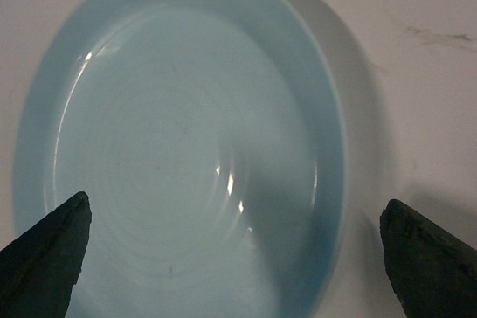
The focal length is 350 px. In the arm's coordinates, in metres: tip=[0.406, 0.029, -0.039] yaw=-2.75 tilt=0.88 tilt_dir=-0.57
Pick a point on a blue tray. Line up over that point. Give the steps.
Blue tray: at (180, 145)
Spot straight below the gripper: (285, 201)
Gap right in the image ≈ -0.050 m
Gap up in the image ≈ 0.023 m
Image right, in the arm's axes = (cos(yaw), sin(yaw)) = (cos(-2.75), sin(-2.75)) = (-0.924, -0.382)
Image up, in the arm's axes = (-sin(yaw), cos(yaw)) = (0.382, -0.924)
Move = gap right × image right + gap up × image up = -0.050 × (-0.924, -0.382) + 0.023 × (0.382, -0.924) = (0.055, -0.002) m
Target = tip + move = (0.406, 0.029) + (0.055, -0.002) = (0.461, 0.027) m
Length of the move = √(0.055² + (-0.002)²) = 0.055 m
Lined up before the move (within 0.02 m)? 0.055 ≥ 0.02, so no
